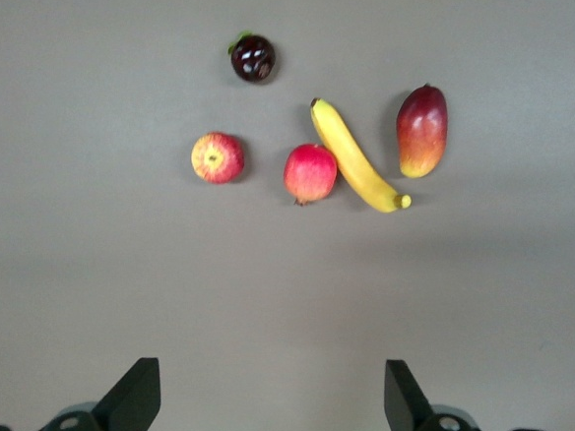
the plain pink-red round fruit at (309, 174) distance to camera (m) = 0.508
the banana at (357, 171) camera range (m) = 0.534
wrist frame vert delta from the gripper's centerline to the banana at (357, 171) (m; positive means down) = -0.118
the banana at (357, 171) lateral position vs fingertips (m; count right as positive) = 0.095
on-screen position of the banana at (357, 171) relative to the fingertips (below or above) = above
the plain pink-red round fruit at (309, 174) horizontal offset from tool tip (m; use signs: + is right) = 0.027
